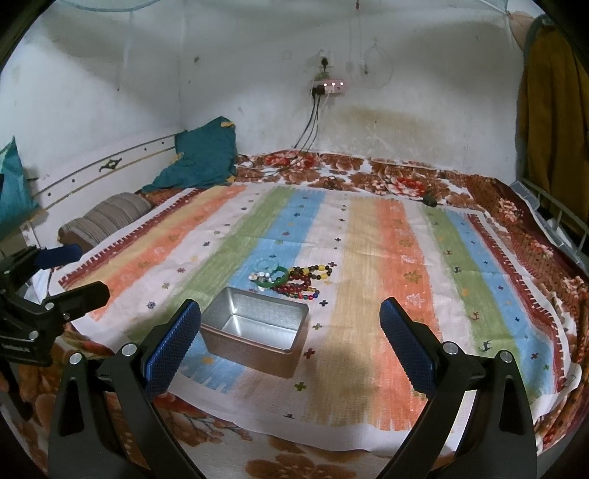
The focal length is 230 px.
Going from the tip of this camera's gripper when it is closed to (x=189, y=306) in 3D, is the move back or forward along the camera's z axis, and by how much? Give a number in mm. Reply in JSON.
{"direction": "back", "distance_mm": 31}

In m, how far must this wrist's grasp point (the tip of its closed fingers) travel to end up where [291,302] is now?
0.206

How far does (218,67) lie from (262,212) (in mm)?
1054

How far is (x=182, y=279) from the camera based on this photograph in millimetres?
451

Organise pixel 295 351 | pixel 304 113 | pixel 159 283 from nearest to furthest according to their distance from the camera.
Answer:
pixel 295 351 < pixel 159 283 < pixel 304 113

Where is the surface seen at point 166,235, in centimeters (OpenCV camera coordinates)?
(-39.1, -1.8, 61.9)

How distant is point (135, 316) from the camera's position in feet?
1.144

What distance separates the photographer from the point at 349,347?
31.9 cm

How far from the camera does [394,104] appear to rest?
89.3 cm

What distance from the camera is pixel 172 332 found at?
8.0cm

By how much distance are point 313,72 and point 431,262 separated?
3.424 feet

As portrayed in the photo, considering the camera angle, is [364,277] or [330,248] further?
[330,248]

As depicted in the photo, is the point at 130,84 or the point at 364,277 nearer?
the point at 364,277

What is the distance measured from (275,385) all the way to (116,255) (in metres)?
0.588

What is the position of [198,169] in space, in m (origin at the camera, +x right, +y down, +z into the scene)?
(-0.465, -0.349, 1.004)

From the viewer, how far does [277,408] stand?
8.78 inches

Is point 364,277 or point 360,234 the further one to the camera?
point 360,234

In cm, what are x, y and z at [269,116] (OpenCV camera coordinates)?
(-13.4, -68.9, 111.5)

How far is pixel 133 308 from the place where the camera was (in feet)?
1.194

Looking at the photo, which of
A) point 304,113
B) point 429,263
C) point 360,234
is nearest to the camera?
point 429,263

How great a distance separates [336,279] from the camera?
0.458 meters

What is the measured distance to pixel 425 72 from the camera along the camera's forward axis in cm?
74.3

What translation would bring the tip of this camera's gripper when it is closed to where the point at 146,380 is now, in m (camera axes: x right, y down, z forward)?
(-0.053, 0.013, -0.073)

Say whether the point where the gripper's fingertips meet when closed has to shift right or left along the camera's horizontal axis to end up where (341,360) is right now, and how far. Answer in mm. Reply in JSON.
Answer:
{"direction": "right", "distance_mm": 69}

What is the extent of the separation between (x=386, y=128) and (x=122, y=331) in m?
1.265

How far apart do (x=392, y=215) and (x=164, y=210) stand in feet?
2.773

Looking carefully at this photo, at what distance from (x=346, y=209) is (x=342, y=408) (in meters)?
0.616
